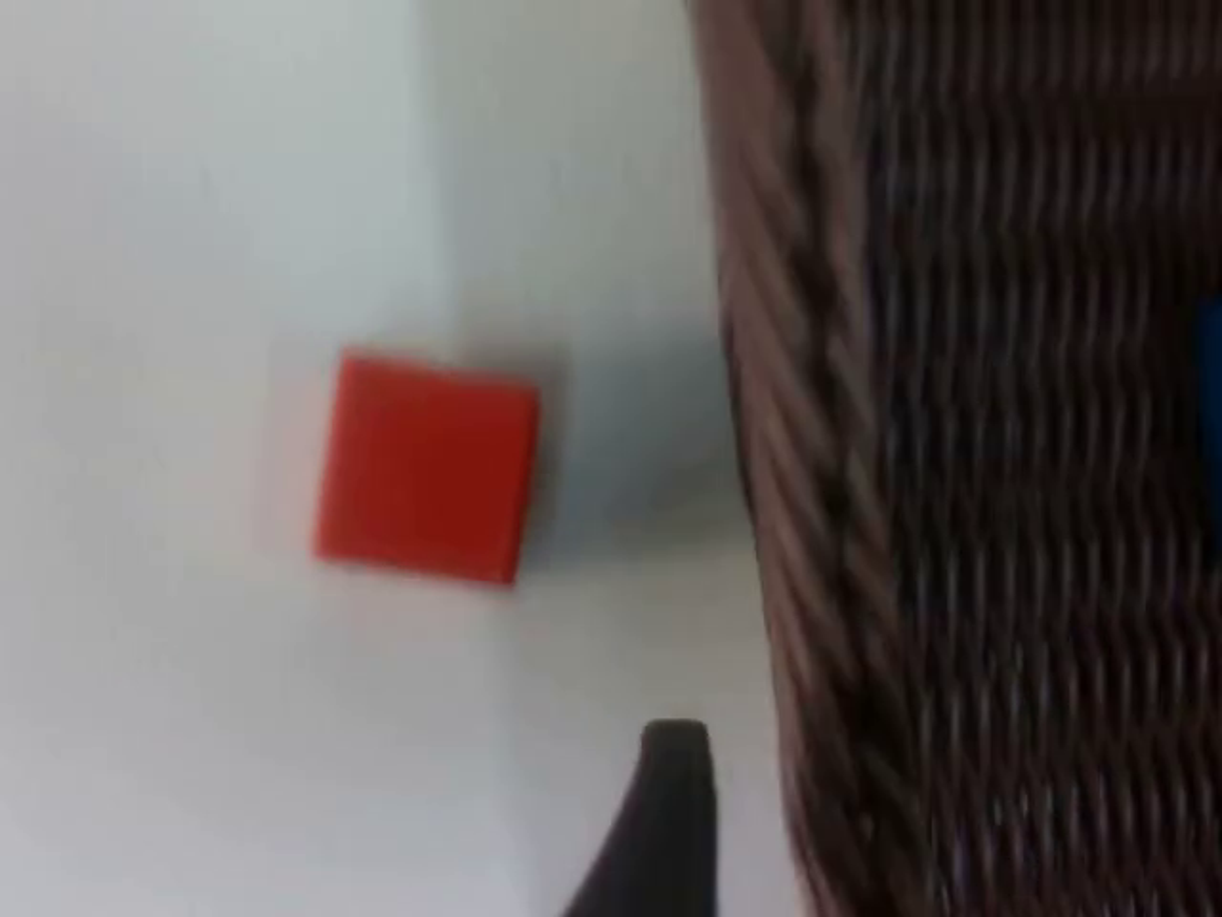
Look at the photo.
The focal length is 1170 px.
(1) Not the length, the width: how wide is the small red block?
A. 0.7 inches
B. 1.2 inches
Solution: B
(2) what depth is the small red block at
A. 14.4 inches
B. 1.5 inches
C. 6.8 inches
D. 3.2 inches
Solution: C
